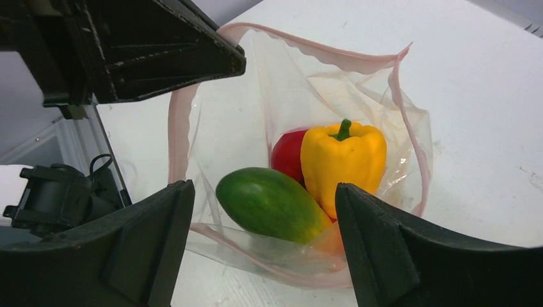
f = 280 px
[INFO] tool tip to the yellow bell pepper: 0.099 m
